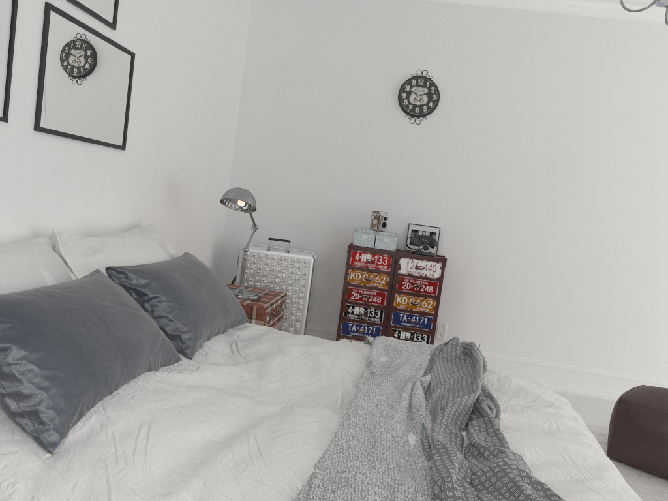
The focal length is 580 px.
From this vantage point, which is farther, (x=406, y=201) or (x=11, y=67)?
(x=406, y=201)

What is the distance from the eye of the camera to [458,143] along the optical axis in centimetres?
457

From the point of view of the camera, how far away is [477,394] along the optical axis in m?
2.12

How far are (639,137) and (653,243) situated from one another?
2.69ft

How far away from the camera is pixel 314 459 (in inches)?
61.0

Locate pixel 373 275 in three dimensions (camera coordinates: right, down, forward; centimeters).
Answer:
(30, 19, 443)

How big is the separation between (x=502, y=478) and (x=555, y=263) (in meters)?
3.37

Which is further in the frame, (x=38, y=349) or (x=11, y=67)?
(x=11, y=67)

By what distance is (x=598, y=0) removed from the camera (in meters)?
4.33

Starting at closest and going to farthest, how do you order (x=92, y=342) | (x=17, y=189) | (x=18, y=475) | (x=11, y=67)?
(x=18, y=475)
(x=92, y=342)
(x=11, y=67)
(x=17, y=189)

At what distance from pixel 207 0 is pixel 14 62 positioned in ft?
6.48

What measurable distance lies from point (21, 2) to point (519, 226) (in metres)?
3.65

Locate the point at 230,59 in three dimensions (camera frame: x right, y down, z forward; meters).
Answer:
(-0.78, -1.45, 4.39)

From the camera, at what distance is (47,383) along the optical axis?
1.46 metres

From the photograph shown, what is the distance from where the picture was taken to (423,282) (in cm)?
439

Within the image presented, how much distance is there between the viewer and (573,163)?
448 cm

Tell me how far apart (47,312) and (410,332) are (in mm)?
3171

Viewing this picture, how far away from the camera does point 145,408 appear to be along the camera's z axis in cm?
165

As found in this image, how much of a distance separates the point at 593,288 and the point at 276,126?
283cm

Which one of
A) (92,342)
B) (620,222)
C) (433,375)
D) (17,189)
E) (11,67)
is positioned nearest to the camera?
(92,342)

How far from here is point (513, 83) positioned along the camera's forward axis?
449 centimetres

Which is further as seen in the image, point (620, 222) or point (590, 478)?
point (620, 222)

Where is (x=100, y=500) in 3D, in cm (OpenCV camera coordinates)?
(-53, 57, 131)
